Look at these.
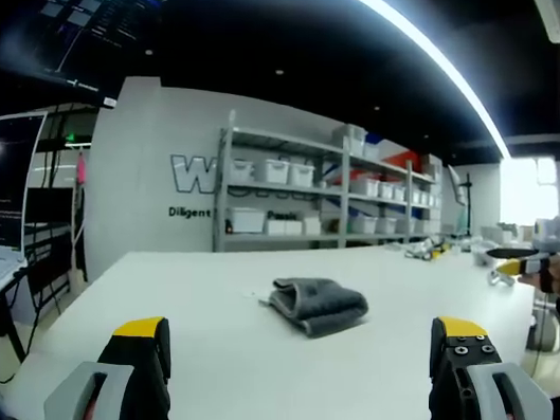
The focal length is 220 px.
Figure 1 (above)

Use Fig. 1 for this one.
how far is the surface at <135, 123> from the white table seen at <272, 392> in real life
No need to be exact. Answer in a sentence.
In the real scene, the white table seen at <272, 392> and the surface at <135, 123> are separated by 295 centimeters, point to point.

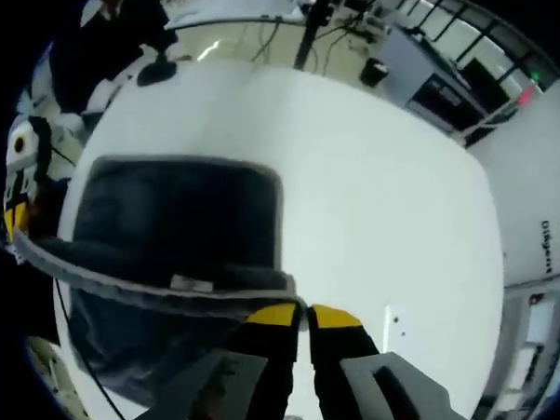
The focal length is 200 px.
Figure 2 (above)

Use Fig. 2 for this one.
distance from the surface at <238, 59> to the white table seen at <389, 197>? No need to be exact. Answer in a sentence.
The surface at <238, 59> and the white table seen at <389, 197> sit about 42 centimeters from each other.

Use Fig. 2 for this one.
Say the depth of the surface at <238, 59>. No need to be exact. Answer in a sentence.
The distance between the lens and the surface at <238, 59> is 34 centimeters.

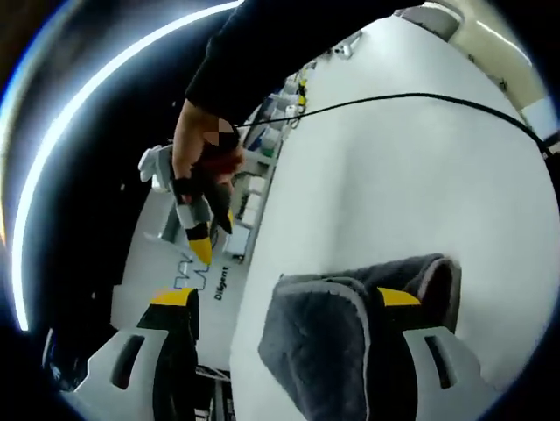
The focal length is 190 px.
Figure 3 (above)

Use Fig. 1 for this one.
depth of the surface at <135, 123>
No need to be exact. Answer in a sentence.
Seen from the camera, the surface at <135, 123> lies at a depth of 218 centimeters.

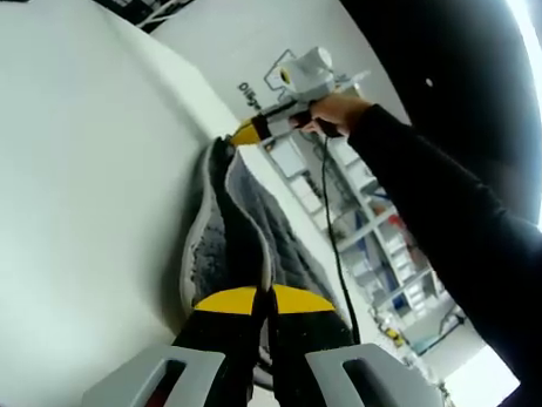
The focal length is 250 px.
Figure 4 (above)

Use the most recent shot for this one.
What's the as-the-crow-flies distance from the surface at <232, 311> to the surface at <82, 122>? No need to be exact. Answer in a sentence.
Between the surface at <232, 311> and the surface at <82, 122>, the distance is 12 centimeters.

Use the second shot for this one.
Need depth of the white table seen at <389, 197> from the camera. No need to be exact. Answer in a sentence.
The white table seen at <389, 197> has a depth from the camera of 29 centimeters.

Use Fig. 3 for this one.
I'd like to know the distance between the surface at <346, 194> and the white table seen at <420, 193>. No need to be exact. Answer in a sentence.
The actual distance between the surface at <346, 194> and the white table seen at <420, 193> is close to 13 centimeters.

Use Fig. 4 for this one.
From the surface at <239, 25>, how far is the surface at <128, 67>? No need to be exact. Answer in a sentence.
Between the surface at <239, 25> and the surface at <128, 67>, the distance is 268 centimeters.

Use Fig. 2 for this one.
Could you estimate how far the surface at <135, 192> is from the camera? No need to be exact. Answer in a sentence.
The surface at <135, 192> sits 21 centimeters from the camera.

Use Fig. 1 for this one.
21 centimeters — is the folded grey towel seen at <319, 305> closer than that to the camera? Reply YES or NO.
NO

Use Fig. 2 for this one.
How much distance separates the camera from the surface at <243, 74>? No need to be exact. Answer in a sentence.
The surface at <243, 74> lies at roughly 32 centimeters from the camera.

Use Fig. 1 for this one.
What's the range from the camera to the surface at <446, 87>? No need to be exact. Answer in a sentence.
The scene depth at the surface at <446, 87> is 216 centimeters.

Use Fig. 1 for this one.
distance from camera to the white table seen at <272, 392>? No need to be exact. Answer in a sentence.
The picture puts the white table seen at <272, 392> at a depth of 21 centimeters.

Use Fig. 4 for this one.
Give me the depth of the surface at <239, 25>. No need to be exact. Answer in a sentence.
The z-distance from the camera to the surface at <239, 25> is 220 centimeters.

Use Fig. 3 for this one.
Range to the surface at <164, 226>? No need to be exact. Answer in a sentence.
The scene depth at the surface at <164, 226> is 195 centimeters.

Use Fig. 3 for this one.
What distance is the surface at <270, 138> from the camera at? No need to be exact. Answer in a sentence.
The estimated depth of the surface at <270, 138> from the camera is 296 centimeters.

